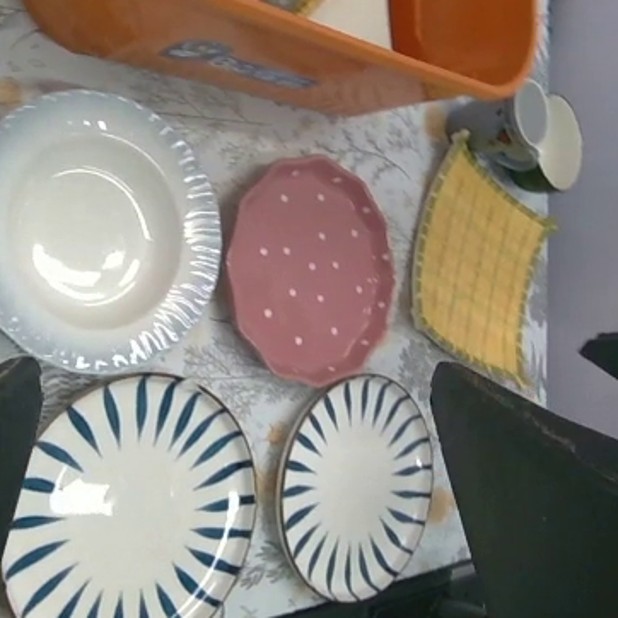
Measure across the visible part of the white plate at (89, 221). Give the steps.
Actual size ≈ 17.7 cm
Edge pixels: (22, 108), (156, 352)
Size in the image = √((156 - 22)² + (352 - 108)²) = 278 px
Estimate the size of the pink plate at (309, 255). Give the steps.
Actual size ≈ 19.3 cm
Edge pixels: (291, 159), (329, 383)
Size in the image = √((329 - 291)² + (383 - 159)²) = 227 px
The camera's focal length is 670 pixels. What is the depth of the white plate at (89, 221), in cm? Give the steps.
Distance = focal length × actual size / size in the image = 670 × 17.7 / 278 = 42.7 cm
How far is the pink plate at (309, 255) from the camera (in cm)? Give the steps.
Distance = focal length × actual size / size in the image = 670 × 19.3 / 227 = 57.0 cm
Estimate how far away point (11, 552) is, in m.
0.417
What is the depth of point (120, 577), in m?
0.470
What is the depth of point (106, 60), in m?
0.476
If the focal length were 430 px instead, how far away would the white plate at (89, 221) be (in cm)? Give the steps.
Distance = focal length × actual size / size in the image = 430 × 17.7 / 278 = 27.4 cm
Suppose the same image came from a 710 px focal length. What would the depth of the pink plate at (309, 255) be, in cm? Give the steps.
Distance = focal length × actual size / size in the image = 710 × 19.3 / 227 = 60.4 cm
